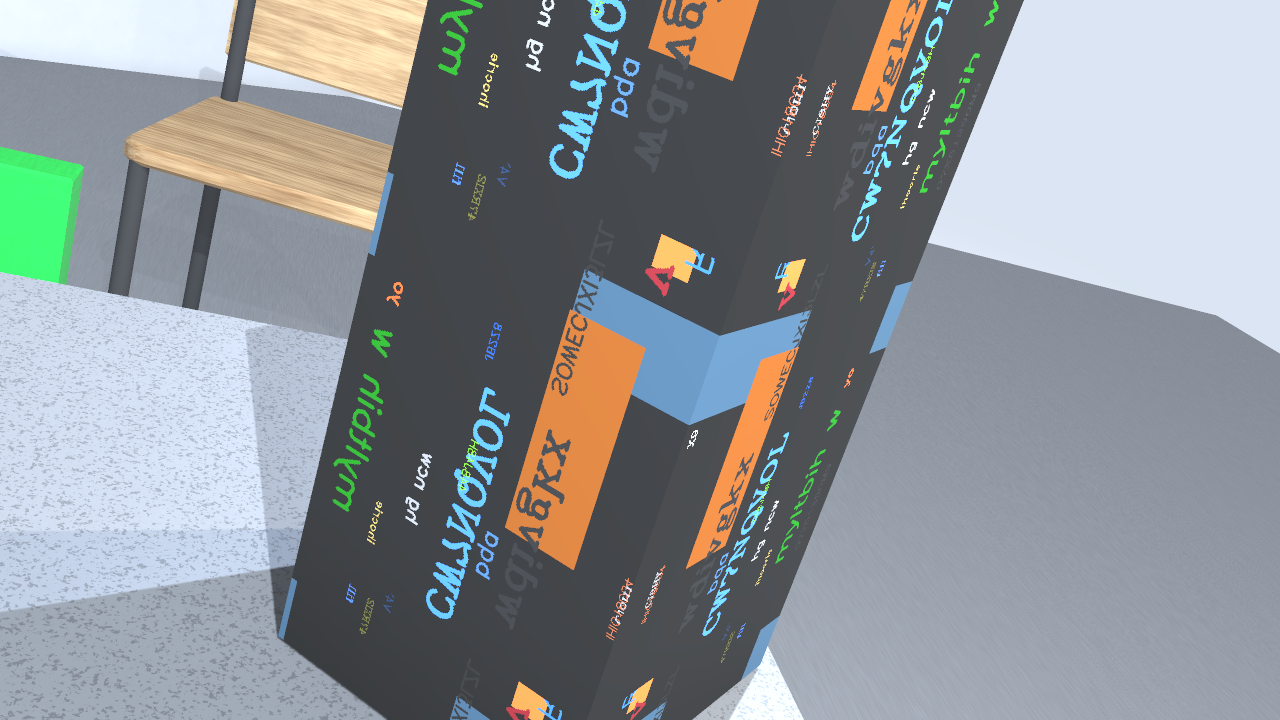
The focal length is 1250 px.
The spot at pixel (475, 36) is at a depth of 21.7 centimeters.
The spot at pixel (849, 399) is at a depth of 27.7 centimeters.
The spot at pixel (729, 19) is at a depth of 19.2 centimeters.
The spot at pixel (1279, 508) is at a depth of 331.1 centimeters.
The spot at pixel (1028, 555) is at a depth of 252.3 centimeters.
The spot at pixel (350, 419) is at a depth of 24.6 centimeters.
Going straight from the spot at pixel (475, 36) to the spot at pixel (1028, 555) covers 248.6 centimeters.
